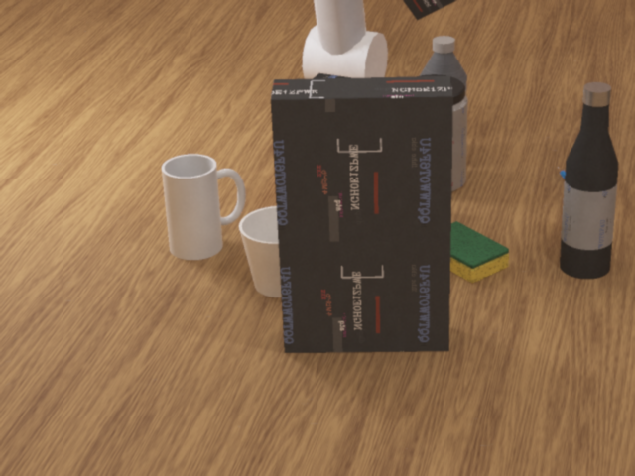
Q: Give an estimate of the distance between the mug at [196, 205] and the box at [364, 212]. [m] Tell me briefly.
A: Somewhere around 0.31 m.
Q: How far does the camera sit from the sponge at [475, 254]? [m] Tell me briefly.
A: About 1.60 m from the camera.
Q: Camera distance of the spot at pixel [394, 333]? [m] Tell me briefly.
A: Around 1.46 m.
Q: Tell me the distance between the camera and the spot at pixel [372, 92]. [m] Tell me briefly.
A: 1.34 m, roughly.
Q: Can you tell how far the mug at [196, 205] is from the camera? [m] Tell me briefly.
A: Somewhere near 1.63 m.
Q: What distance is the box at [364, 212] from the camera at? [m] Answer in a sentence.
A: I'd estimate 1.39 m.
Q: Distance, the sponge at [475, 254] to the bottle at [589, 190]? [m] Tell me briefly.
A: Close to 0.16 m.
